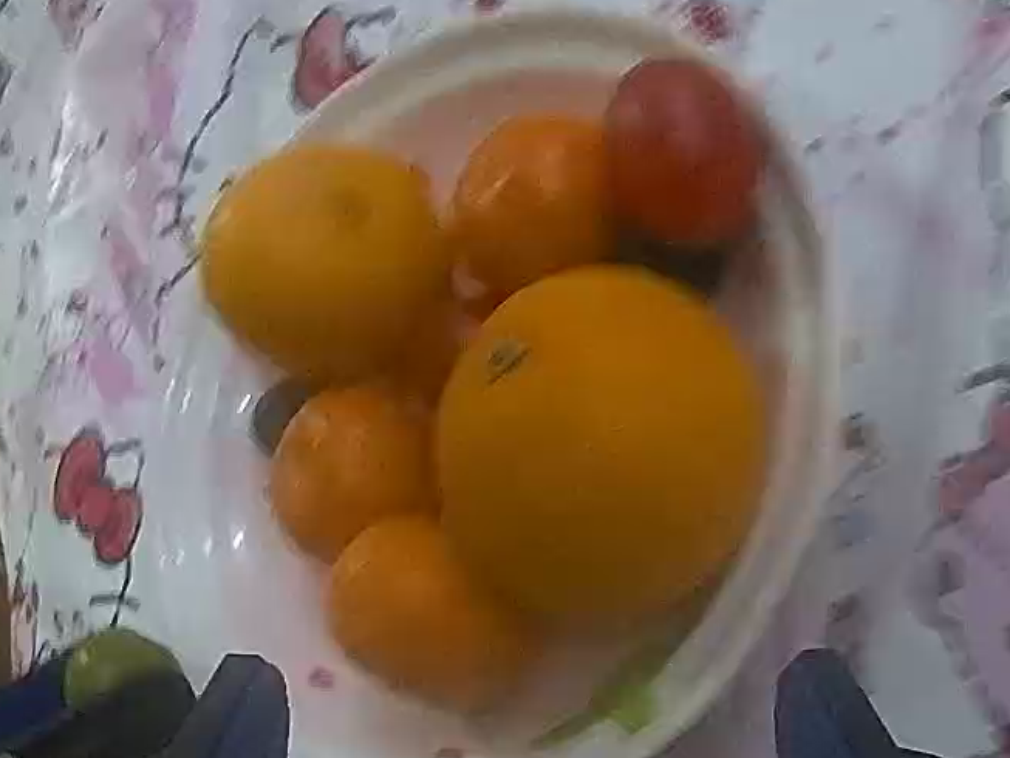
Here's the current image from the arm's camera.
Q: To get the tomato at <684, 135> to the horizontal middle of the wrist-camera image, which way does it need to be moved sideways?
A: left
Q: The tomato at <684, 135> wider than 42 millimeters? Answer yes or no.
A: no
